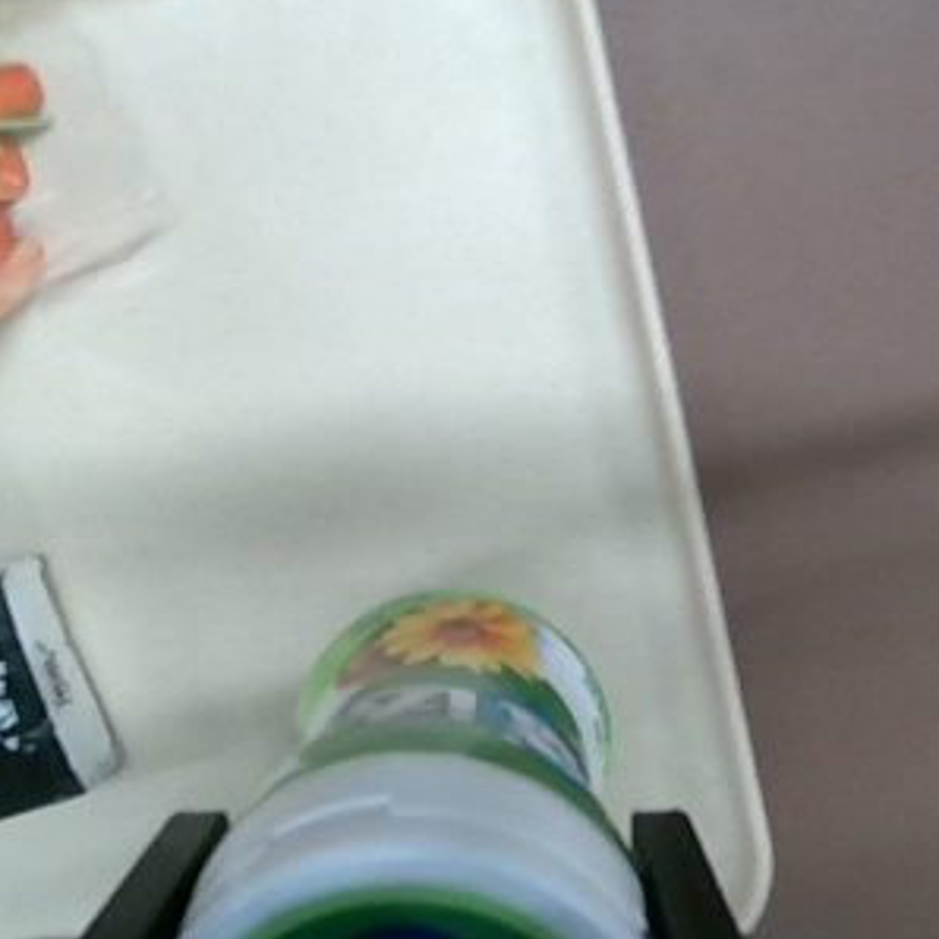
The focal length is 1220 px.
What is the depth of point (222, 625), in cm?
29.4
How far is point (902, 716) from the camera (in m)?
0.304
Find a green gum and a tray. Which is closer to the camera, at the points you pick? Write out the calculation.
Green gum: at (411, 931), depth: about 11.4 cm
Tray: at (392, 294), depth: about 28.0 cm
Compare the depths: 11.4 < 28.0
Answer: green gum
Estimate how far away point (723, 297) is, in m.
0.283
